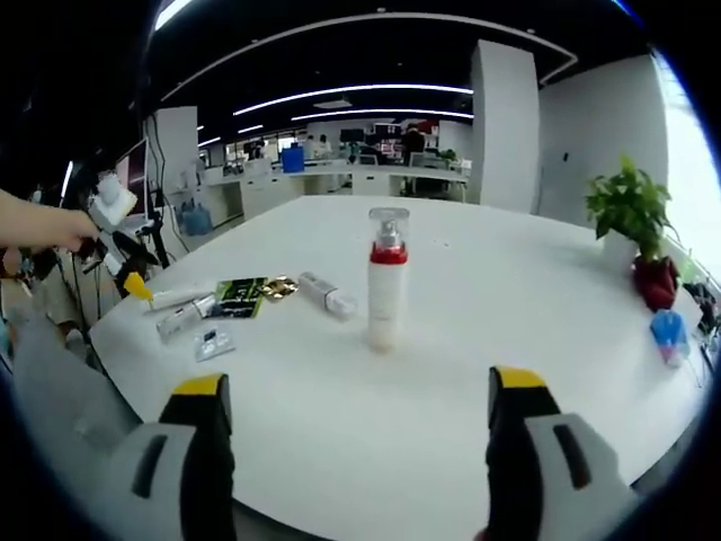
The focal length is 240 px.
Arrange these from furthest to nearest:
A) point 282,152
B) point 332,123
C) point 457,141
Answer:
point 332,123 → point 457,141 → point 282,152

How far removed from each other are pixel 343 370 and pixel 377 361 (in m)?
0.043

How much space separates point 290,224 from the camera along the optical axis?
75.5cm

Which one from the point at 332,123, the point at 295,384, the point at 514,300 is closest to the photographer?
the point at 295,384

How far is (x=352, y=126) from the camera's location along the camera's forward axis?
17.143 feet

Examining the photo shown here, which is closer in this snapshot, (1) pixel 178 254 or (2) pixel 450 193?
(1) pixel 178 254

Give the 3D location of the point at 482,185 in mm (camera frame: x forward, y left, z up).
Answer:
(2248, -1382, 933)

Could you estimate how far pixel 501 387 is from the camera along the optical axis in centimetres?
7.7

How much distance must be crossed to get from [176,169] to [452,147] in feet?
19.520

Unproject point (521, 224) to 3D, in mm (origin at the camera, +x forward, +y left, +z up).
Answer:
(760, -641, 176)

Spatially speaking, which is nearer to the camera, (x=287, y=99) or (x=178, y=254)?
(x=178, y=254)

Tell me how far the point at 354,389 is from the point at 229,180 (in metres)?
3.408

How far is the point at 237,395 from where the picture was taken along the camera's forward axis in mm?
214

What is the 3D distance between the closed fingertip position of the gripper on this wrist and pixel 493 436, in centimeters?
7.9

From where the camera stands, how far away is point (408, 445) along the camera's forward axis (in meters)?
0.169

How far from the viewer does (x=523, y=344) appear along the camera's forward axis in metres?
0.261

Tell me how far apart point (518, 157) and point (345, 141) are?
406.8cm

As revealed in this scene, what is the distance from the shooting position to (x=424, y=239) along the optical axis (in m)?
0.602

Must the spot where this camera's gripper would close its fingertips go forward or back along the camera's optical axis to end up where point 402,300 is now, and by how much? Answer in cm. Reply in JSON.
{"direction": "forward", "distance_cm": 12.7}

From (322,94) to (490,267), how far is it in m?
5.393

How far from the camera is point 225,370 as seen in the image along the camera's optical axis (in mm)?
245

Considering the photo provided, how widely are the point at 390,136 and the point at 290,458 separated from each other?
5.197 meters

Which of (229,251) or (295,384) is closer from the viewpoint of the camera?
(295,384)

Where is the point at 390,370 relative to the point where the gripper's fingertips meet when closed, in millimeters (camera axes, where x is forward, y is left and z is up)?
(125, -26, -60)

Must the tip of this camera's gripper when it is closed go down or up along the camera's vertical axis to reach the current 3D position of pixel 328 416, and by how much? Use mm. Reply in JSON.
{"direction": "down", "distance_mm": 90}

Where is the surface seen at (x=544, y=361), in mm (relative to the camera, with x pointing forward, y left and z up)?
(226, -251, -123)

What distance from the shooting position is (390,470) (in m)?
0.147
